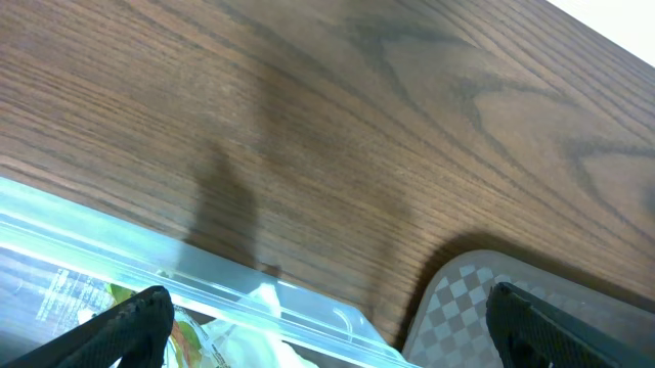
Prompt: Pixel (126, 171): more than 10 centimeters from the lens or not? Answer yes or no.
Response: Yes.

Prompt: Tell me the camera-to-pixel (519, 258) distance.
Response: Approx. 27.3 centimeters.

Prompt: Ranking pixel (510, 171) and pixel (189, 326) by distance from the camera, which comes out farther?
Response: Pixel (510, 171).

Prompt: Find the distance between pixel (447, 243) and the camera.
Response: Approx. 26.1 centimeters.

